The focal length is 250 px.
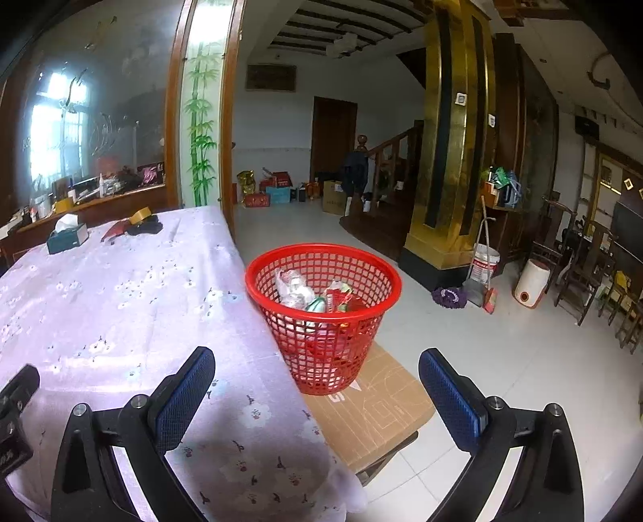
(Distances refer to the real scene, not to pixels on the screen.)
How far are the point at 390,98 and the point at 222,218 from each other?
17.611ft

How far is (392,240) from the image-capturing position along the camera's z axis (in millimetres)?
2391

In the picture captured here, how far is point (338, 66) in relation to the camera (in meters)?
3.533

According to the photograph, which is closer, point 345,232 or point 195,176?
point 195,176

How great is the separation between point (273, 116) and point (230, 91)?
3.705 meters

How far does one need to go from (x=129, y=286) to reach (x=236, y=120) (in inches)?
174.58

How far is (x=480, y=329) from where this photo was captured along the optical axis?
1463 millimetres

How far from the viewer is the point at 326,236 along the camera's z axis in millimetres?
2812

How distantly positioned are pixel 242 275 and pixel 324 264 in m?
0.143

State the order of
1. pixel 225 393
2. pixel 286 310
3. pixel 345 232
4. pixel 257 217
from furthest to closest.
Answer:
pixel 257 217, pixel 345 232, pixel 286 310, pixel 225 393

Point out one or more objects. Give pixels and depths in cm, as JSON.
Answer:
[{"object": "red basket", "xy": [326, 317], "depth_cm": 24.8}]

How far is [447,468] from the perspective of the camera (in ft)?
2.194

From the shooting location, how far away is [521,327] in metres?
1.460

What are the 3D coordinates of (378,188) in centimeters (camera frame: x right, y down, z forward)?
(84.6, -122.7, 315.2)

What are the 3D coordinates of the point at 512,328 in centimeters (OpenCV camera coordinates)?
(153.4, 39.9, 145.2)

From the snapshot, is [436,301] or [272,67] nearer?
[436,301]

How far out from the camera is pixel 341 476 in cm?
14.4

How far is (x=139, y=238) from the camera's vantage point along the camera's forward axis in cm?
52.3
